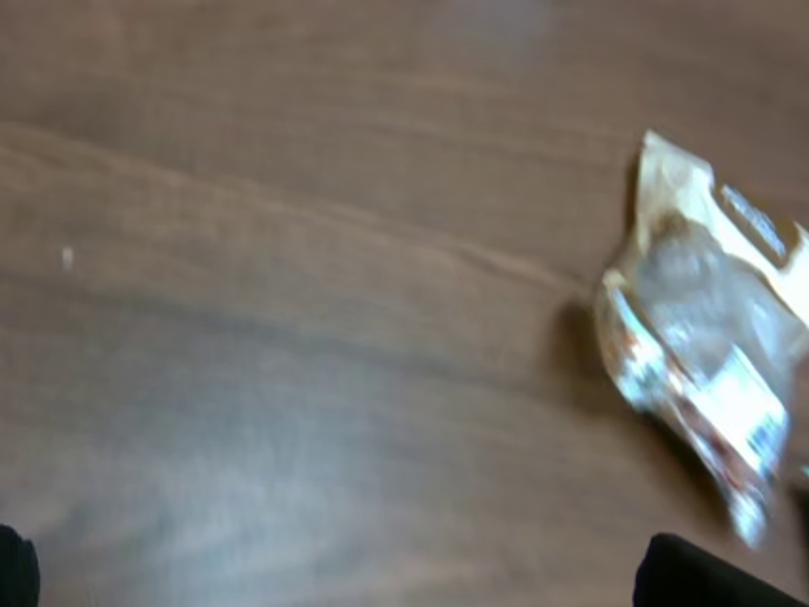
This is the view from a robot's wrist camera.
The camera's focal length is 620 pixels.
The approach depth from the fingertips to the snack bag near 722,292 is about 23 centimeters.
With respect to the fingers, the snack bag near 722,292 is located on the right.
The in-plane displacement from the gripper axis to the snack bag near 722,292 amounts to 21 centimeters right and 4 centimeters down.
